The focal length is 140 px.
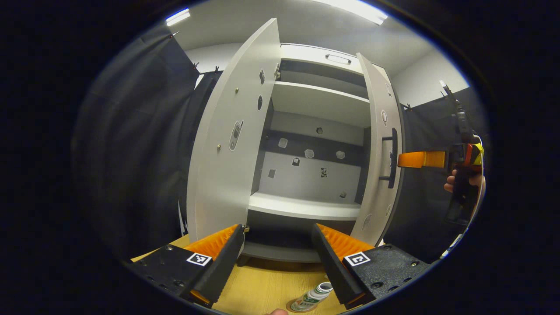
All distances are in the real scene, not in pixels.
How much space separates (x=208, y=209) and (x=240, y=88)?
204 mm

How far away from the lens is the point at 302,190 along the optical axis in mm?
633

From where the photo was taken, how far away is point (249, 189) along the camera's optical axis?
0.357 m

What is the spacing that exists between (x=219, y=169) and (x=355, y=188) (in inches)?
25.86

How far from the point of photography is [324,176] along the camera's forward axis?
631 mm

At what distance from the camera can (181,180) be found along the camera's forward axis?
2.686ft

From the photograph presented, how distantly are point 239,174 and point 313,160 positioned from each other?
446 mm

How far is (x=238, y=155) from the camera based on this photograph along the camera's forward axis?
24.2 centimetres

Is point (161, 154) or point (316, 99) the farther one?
point (161, 154)

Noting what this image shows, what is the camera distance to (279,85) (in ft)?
1.387

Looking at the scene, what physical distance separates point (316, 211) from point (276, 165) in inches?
12.33

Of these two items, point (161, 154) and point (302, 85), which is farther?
point (161, 154)

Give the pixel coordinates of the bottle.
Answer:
(313, 298)

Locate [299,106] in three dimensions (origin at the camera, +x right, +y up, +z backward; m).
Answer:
(0.090, 0.262, -0.562)

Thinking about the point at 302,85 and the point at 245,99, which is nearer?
the point at 245,99

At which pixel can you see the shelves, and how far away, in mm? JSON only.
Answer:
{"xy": [306, 205], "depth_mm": 476}

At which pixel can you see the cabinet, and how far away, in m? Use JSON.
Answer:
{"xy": [321, 105], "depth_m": 0.510}

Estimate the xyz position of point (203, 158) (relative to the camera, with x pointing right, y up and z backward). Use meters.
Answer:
(-0.082, 0.001, -0.137)

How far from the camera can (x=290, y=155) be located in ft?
2.105

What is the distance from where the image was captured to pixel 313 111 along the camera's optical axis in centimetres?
58.9
